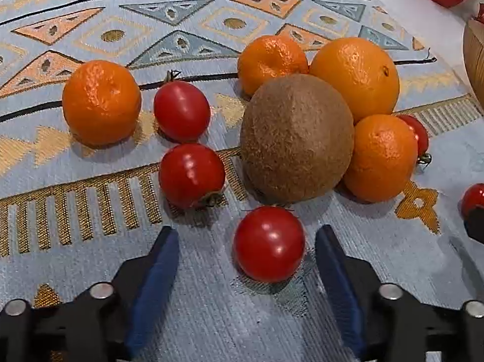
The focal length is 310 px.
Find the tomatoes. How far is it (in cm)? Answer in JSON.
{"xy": [269, 243], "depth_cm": 10.8}
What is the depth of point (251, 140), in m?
0.129
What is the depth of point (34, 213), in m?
0.114
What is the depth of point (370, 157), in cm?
13.3
